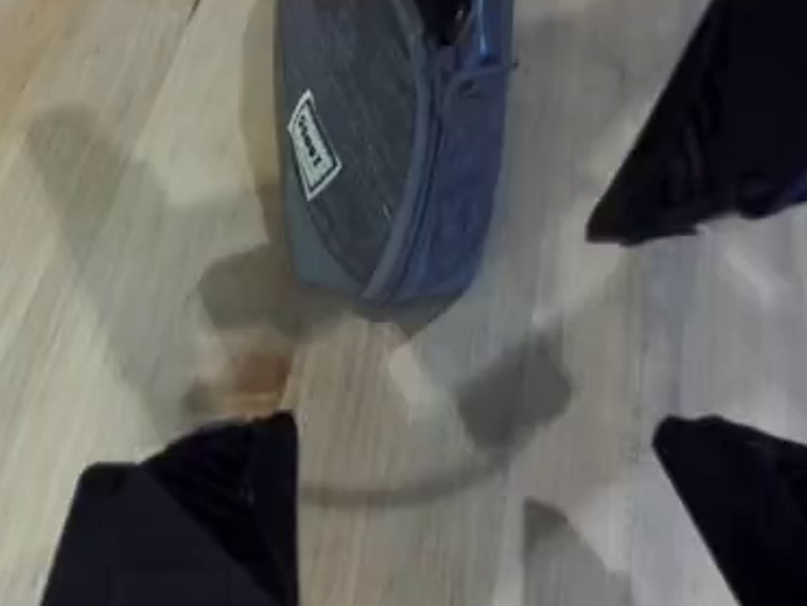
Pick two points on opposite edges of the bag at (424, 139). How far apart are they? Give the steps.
Physical size ≈ 8.0 cm
Edge pixels: (288, 139), (500, 139)
Apparent size = 500 - 288 = 212 px
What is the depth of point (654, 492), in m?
0.302
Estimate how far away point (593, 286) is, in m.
0.338
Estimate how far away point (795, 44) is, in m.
0.149
